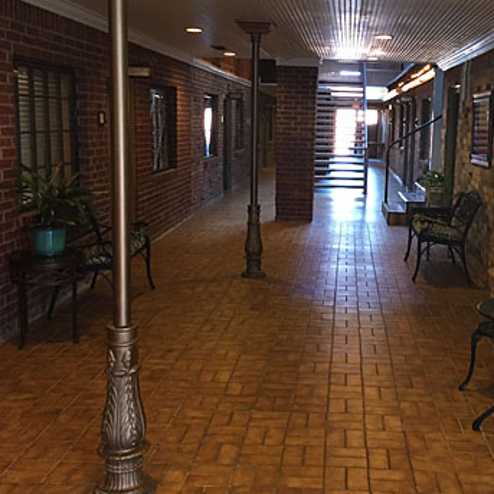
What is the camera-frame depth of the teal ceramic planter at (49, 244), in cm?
475.0
